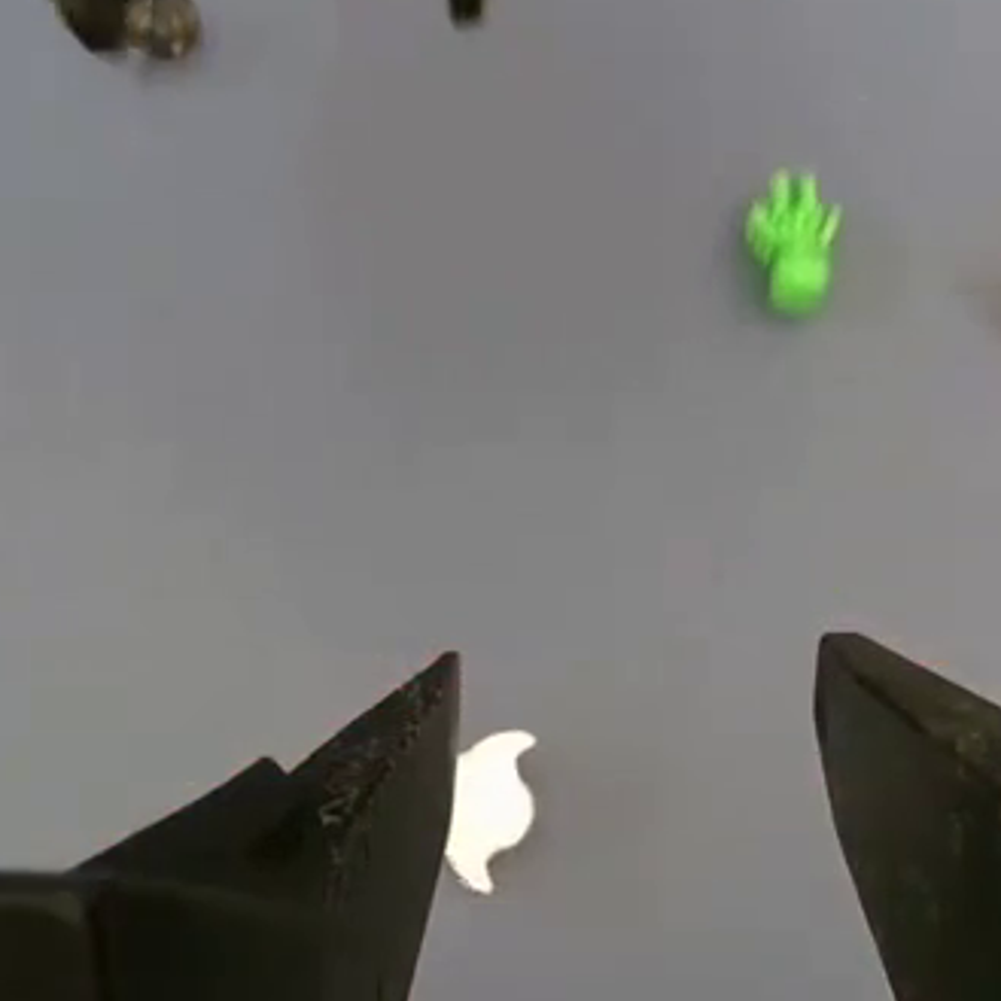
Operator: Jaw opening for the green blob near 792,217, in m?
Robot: 0.018 meters
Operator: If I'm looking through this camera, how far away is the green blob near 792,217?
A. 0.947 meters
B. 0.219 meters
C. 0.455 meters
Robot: B
